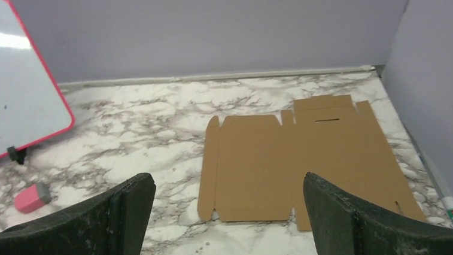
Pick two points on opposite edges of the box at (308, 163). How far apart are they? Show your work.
Real span ≈ 35.2 cm
Edges: (201, 172), (393, 156)
Apparent span = √((393 − 201)² + (172 − 156)²) = 193 px
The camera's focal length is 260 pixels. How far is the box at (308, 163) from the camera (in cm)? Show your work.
Depth = focal length × real span ÷ apparent span = 260 × 35.2 ÷ 193 = 47.4 cm
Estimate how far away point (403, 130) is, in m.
0.514
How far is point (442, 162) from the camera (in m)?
0.462
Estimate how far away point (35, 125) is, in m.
0.553
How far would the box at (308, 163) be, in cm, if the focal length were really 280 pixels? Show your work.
Depth = focal length × real span ÷ apparent span = 280 × 35.2 ÷ 193 = 51.1 cm
